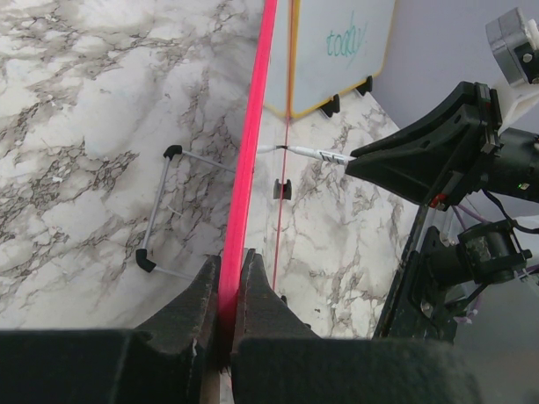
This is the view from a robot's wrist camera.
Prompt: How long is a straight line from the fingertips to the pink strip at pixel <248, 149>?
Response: 1.8 inches

